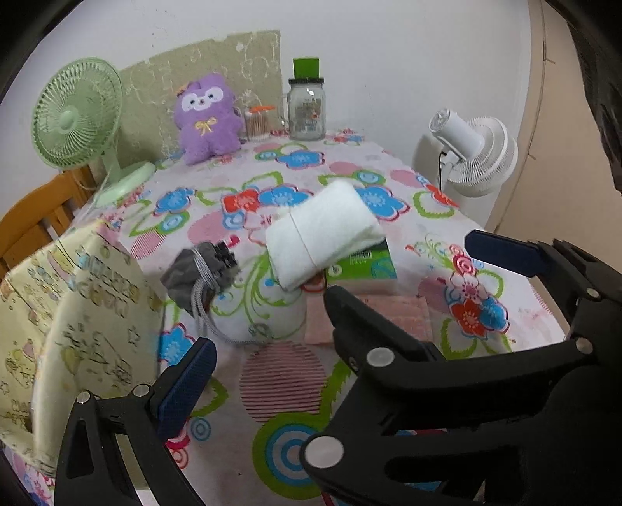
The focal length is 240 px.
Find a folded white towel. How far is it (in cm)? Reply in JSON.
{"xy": [323, 234], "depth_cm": 17.6}
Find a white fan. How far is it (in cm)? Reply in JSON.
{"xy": [474, 152], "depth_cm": 51.4}
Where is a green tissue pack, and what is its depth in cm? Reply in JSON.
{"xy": [366, 269], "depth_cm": 17.4}
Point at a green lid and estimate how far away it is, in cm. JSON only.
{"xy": [306, 68], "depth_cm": 34.2}
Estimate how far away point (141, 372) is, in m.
0.118
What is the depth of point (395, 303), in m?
0.173
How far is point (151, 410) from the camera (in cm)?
6.0
